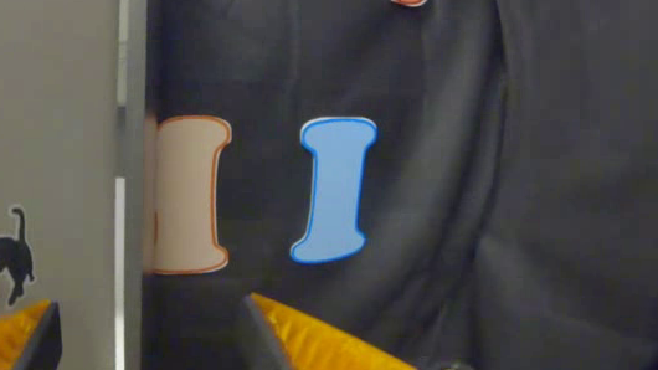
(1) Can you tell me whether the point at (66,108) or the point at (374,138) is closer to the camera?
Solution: It looks like the point at (66,108) is nearer.
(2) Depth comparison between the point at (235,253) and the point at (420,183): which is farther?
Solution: The point at (420,183), it's more distant.
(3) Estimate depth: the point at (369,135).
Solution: Roughly 754 millimeters.
